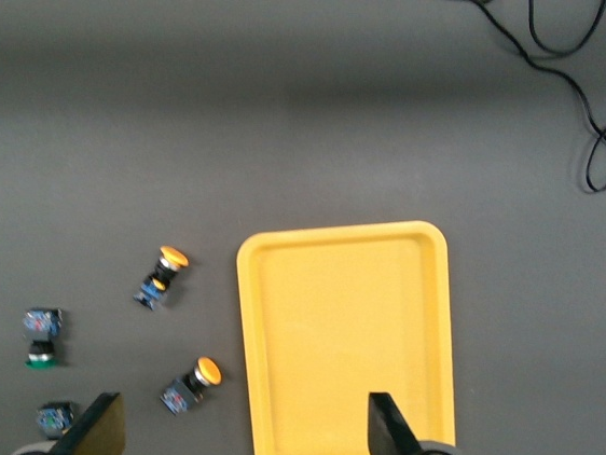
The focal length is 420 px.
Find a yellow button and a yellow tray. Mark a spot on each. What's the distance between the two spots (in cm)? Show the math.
Yellow button: pixel (208, 367), depth ≈ 55.4 cm
Yellow tray: pixel (344, 304), depth ≈ 55.9 cm
Offset across the image ≈ 19.9 cm
Depth offset = 55.9 - 55.4 = 0.5 cm
Distance = sqrt(offset across the image^2 + depth offset^2) = sqrt(19.9^2 + 0.5^2) = 19.9 cm
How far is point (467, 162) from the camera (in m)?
0.540
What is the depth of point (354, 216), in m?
0.549
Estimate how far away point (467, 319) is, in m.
0.556
